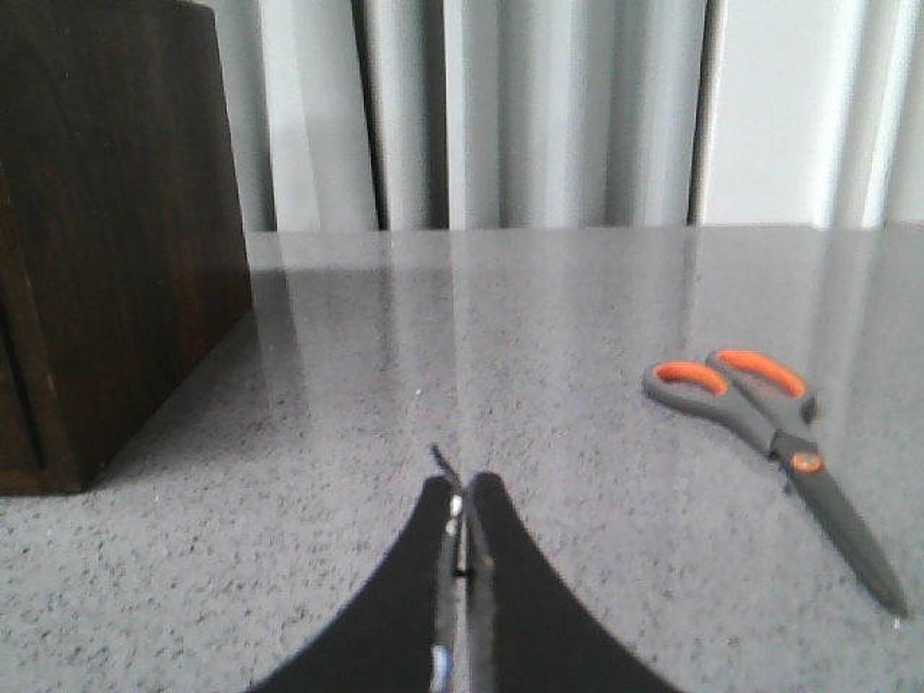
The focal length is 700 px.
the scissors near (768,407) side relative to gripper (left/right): right
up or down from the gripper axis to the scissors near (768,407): down
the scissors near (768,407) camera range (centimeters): 34.0
